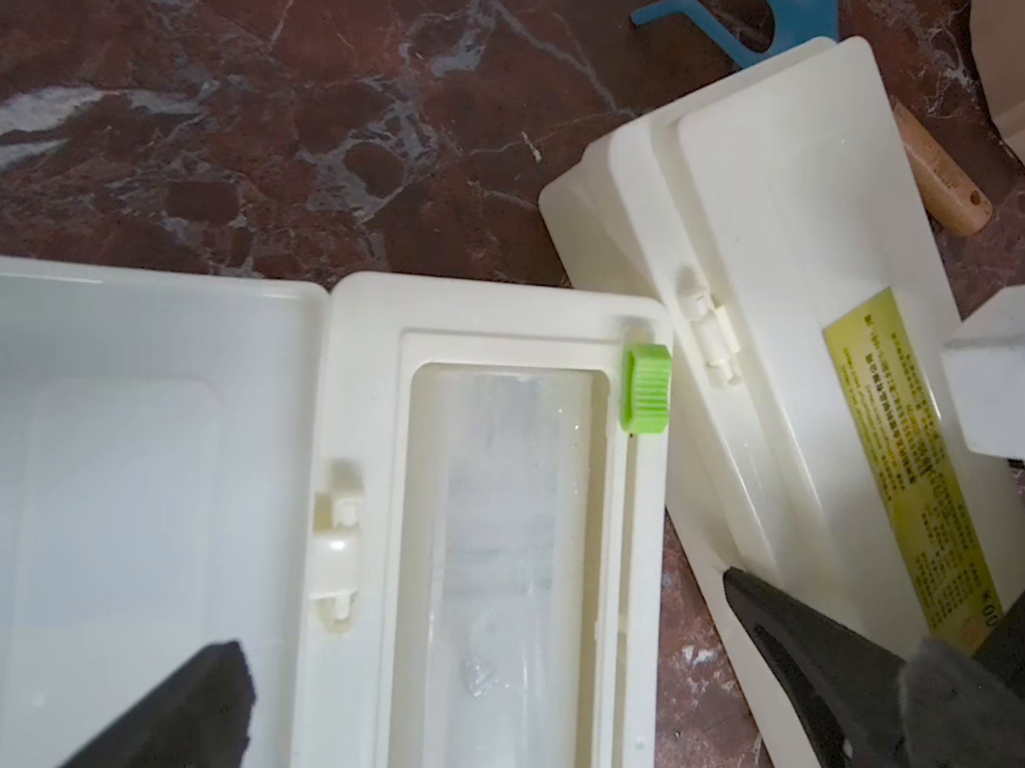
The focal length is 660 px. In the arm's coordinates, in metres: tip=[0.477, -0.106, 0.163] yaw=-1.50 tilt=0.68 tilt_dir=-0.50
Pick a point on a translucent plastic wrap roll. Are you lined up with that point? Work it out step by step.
Translucent plastic wrap roll: at (511, 532)
Going straight down, the gripper lands at: (450, 543)
Offset right in the picture ≈ 0.016 m
Offset up in the picture ≈ 0.001 m
Picture right, in the arm's axes = (cos(yaw), sin(yaw)) = (cos(-1.50), sin(-1.50)) = (0.071, -0.997)
Picture up, in the arm's axes = (-sin(yaw), cos(yaw)) = (0.997, 0.071)
Move = offset right × picture right + offset up × picture up = 0.016 × (0.071, -0.997) + 0.001 × (0.997, 0.071) = (0.002, -0.016) m
New position = tip + move = (0.477, -0.106) + (0.002, -0.016) = (0.479, -0.122) m
Distance to move = √(0.002² + (-0.016)²) = 0.016 m
Lined up (within 0.02 m)? 0.016 < 0.02, so yes
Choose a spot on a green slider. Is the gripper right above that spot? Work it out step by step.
Green slider: at (644, 385)
Going straight down, the gripper lands at: (450, 543)
Offset right in the picture ≈ 0.047 m
Offset up in the picture ≈ 0.037 m
Picture right, in the arm's axes = (cos(yaw), sin(yaw)) = (cos(-1.50), sin(-1.50)) = (0.071, -0.997)
Picture up, in the arm's axes = (-sin(yaw), cos(yaw)) = (0.997, 0.071)
Move = offset right × picture right + offset up × picture up = 0.047 × (0.071, -0.997) + 0.037 × (0.997, 0.071) = (0.040, -0.044) m
New position = tip + move = (0.477, -0.106) + (0.040, -0.044) = (0.517, -0.150) m
Distance to move = √(0.040² + (-0.044)²) = 0.059 m
Lined up (within 0.02 m)? 0.059 ≥ 0.02, so no
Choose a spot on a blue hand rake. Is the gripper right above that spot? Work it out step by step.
Blue hand rake: at (806, 14)
Going straight down, the gripper lands at: (450, 543)
Offset right in the picture ≈ 0.160 m
Offset up in the picture ≈ 0.182 m
Picture right, in the arm's axes = (cos(yaw), sin(yaw)) = (cos(-1.50), sin(-1.50)) = (0.071, -0.997)
Picture up, in the arm's axes = (-sin(yaw), cos(yaw)) = (0.997, 0.071)
Move = offset right × picture right + offset up × picture up = 0.160 × (0.071, -0.997) + 0.182 × (0.997, 0.071) = (0.193, -0.147) m
New position = tip + move = (0.477, -0.106) + (0.193, -0.147) = (0.670, -0.253) m
Distance to move = √(0.193² + (-0.147)²) = 0.243 m
Lined up (within 0.02 m)? 0.243 ≥ 0.02, so no
